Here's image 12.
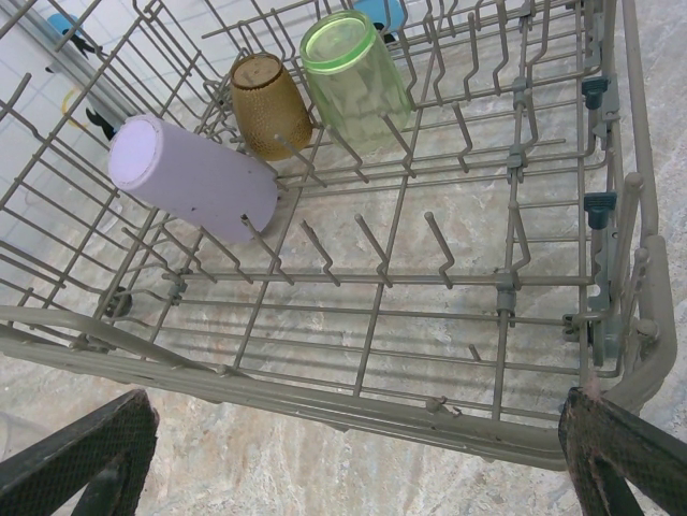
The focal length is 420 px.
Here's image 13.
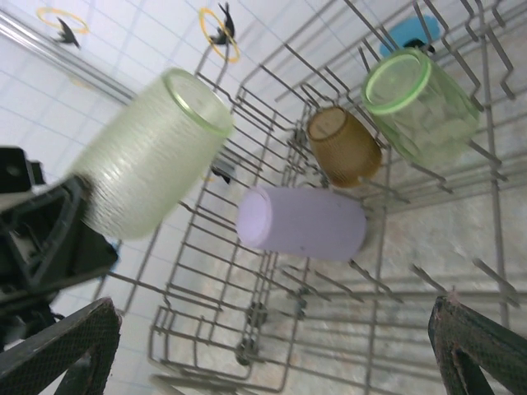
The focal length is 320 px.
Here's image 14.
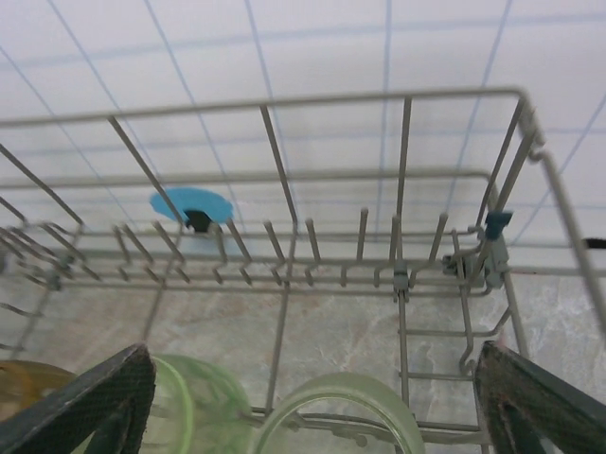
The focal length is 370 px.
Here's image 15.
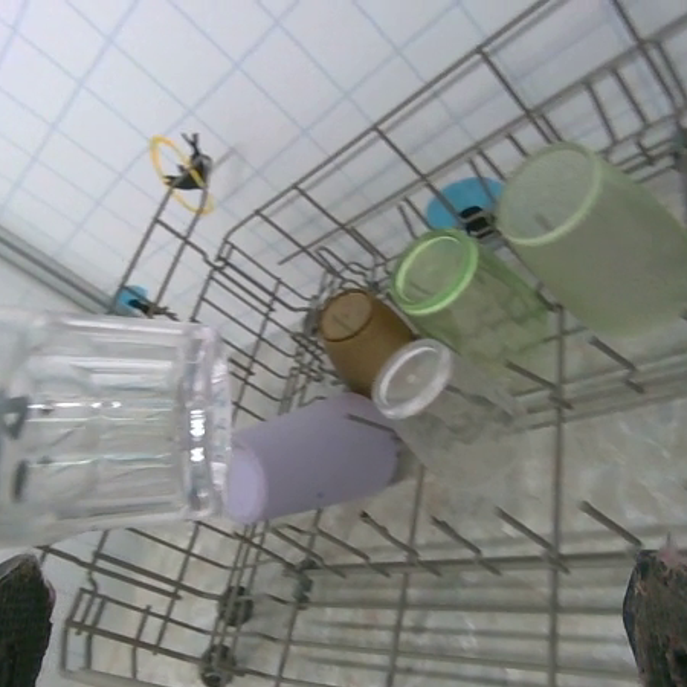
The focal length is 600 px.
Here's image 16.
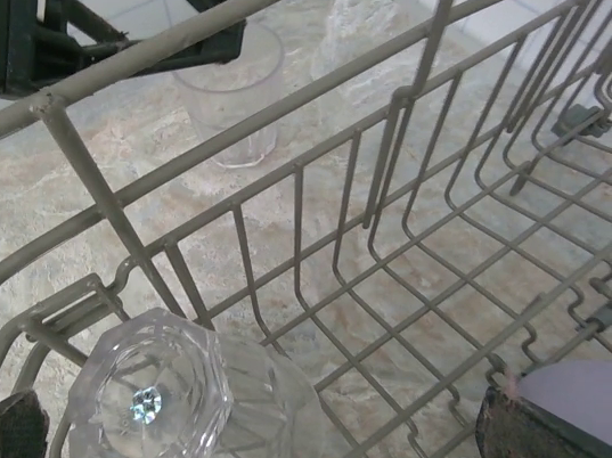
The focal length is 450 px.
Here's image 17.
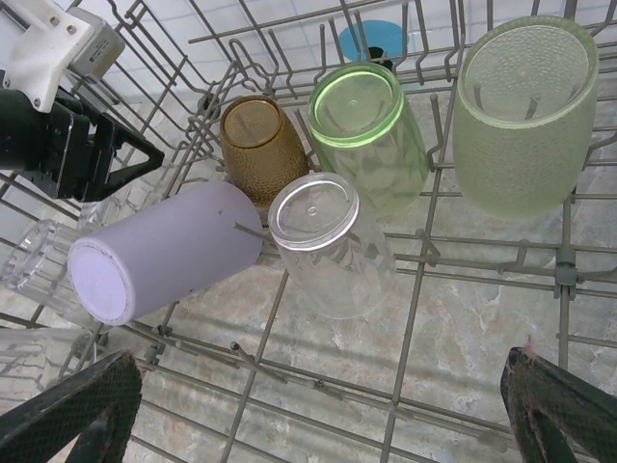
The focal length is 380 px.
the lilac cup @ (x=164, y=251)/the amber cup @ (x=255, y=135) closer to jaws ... the lilac cup
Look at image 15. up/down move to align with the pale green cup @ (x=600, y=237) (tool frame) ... 0.002 m up
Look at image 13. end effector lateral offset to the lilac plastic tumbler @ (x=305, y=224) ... 0.033 m to the right
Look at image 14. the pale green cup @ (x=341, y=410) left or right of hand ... right
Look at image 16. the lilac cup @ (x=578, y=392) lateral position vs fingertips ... 0.141 m to the right
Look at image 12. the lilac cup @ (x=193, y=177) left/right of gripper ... left
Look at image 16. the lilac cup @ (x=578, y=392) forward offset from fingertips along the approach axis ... 0.079 m
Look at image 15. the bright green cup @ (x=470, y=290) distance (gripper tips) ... 0.303 m
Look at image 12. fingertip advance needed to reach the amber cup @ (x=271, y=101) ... 0.330 m
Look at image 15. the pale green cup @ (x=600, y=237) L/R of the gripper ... right
